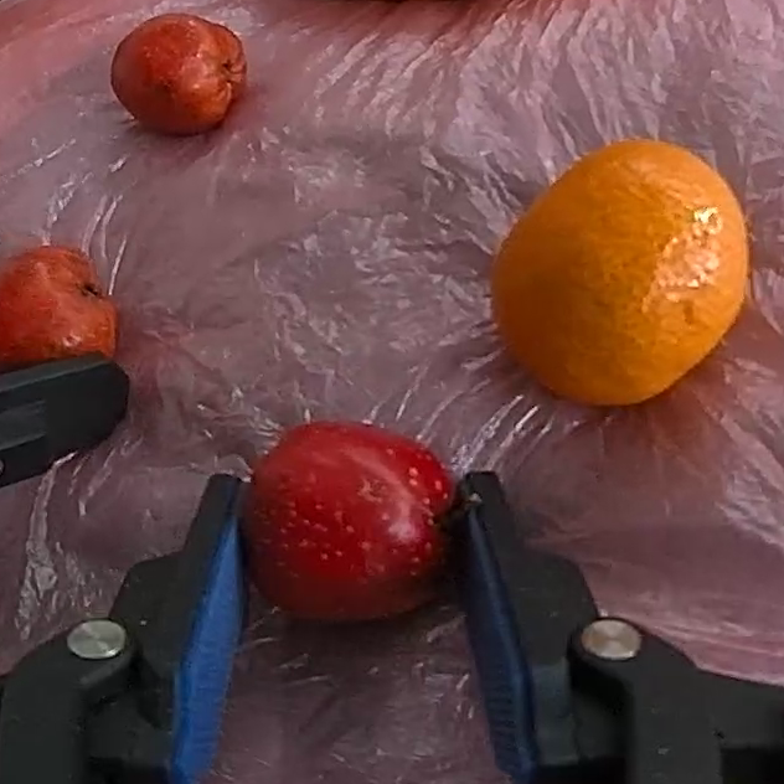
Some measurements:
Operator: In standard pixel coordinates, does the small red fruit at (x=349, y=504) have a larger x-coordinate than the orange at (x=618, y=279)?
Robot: No.
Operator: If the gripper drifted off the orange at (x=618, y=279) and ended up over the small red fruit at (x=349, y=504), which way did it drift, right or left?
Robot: Left.
